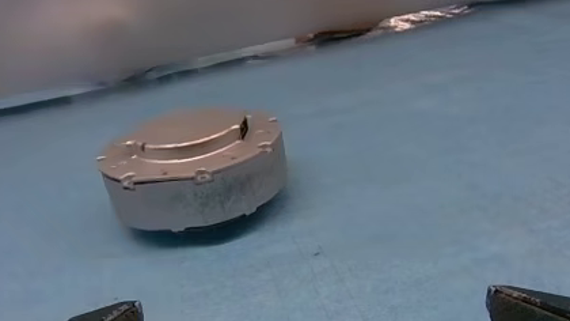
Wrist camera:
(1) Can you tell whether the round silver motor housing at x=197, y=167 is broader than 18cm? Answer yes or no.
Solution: no
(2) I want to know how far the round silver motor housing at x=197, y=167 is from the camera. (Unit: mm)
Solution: 238mm
